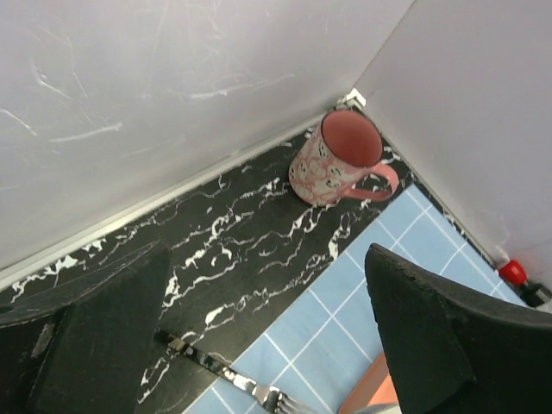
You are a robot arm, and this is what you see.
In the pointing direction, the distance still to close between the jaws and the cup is 0.25 meters.
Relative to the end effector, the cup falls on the right.
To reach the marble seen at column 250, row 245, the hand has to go left.
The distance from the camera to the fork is 0.37 meters.
